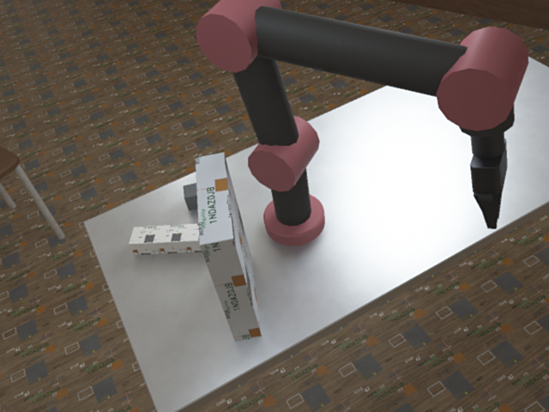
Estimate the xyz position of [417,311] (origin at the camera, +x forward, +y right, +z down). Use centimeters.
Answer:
(190.4, 50.5, 37.2)

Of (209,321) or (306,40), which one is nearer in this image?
(306,40)

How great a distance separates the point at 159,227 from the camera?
1.138 meters

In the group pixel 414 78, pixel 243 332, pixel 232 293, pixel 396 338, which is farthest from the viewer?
pixel 396 338

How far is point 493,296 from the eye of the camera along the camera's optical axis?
1.903m

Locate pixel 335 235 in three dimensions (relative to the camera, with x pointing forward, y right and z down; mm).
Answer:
(1107, 126, 61)

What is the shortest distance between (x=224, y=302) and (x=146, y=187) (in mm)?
1761

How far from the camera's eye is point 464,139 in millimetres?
1254

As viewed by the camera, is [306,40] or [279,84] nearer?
[306,40]

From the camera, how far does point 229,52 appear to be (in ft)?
2.675

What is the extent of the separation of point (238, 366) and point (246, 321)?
82mm

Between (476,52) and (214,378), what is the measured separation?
25.86 inches

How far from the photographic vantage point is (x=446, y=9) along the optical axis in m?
3.273

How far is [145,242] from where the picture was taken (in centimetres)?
111.3

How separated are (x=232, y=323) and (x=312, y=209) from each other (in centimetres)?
31.3

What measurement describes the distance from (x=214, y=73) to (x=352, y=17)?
95.9cm

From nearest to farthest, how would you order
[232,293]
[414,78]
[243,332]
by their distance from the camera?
[414,78] < [232,293] < [243,332]

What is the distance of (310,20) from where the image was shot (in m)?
0.778

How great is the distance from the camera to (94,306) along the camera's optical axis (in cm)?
210.2

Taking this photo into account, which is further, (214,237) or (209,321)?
(209,321)

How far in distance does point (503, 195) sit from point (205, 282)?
64.2 cm

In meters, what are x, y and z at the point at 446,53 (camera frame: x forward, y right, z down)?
(0.719, 0.230, -0.204)

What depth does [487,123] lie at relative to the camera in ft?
2.367
